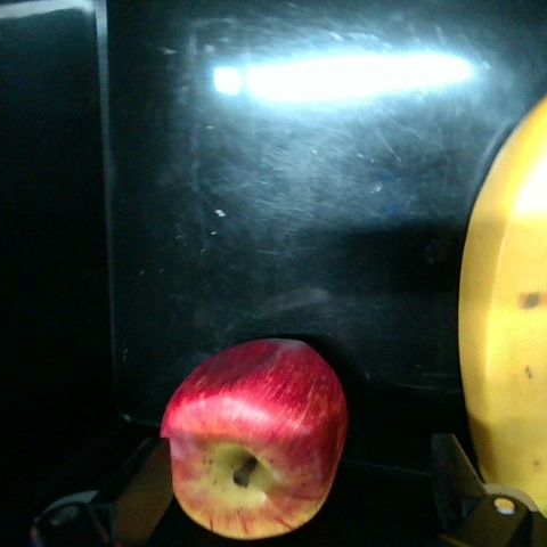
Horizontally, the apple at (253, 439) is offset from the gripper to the left.
